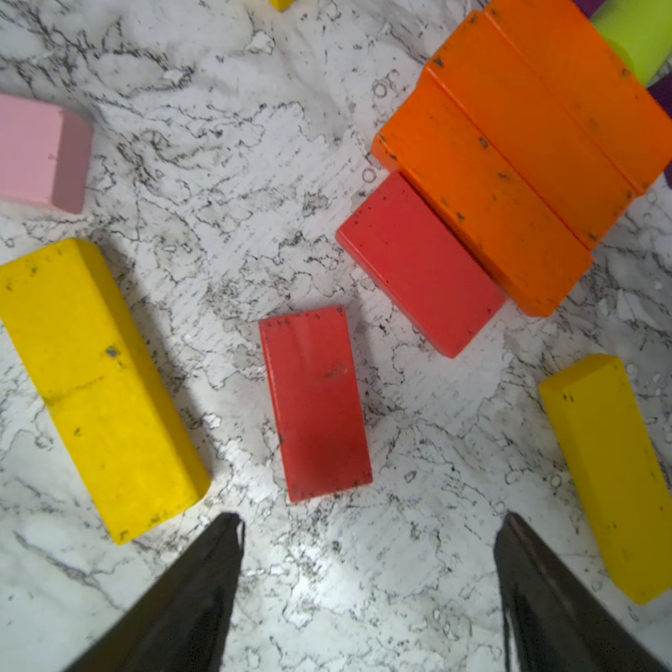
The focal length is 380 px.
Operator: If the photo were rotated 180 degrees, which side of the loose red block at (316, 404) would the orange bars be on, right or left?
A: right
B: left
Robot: B
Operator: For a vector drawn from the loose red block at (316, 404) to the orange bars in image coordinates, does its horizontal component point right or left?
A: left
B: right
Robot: B
